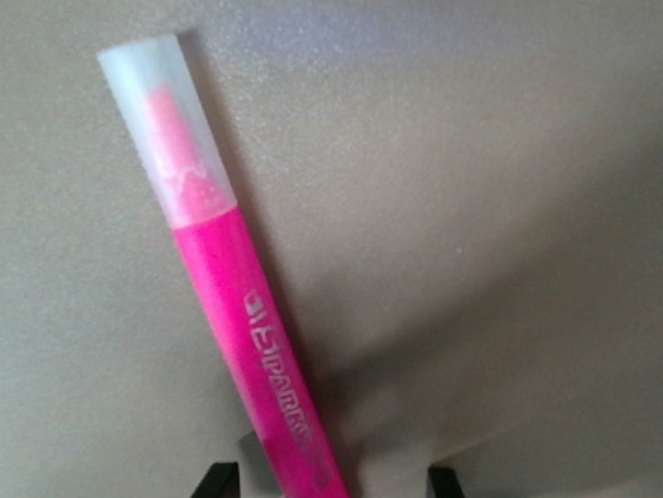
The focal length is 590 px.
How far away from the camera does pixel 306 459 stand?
141mm

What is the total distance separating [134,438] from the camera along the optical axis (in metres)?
0.17

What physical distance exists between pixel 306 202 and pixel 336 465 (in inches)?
2.81

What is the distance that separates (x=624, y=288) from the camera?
4.72 inches

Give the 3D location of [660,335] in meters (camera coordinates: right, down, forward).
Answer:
(0.072, 0.019, 0.122)

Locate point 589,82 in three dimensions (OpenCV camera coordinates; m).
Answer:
(0.048, -0.031, 0.107)

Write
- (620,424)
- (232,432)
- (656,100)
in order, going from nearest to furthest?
(656,100), (620,424), (232,432)

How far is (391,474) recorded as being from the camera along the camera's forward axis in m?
0.15

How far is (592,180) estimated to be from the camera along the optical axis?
0.11 meters

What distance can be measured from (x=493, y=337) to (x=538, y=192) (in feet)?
0.12

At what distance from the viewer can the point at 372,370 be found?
14.2 cm

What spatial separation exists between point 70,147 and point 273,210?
49mm

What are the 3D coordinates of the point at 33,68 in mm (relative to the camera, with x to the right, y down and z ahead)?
(-64, -39, 132)

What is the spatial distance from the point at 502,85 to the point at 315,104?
1.46 inches

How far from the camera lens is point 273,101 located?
0.403 ft

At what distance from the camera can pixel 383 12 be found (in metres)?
0.11

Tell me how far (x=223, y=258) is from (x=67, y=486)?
0.11 m

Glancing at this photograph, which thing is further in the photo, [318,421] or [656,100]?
[318,421]

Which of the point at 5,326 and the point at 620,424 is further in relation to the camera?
the point at 5,326

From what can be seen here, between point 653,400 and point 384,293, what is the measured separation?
0.220 feet

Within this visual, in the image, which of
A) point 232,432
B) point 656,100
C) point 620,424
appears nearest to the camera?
point 656,100

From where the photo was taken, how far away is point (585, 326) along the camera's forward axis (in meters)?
0.12

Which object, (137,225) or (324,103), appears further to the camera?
(137,225)
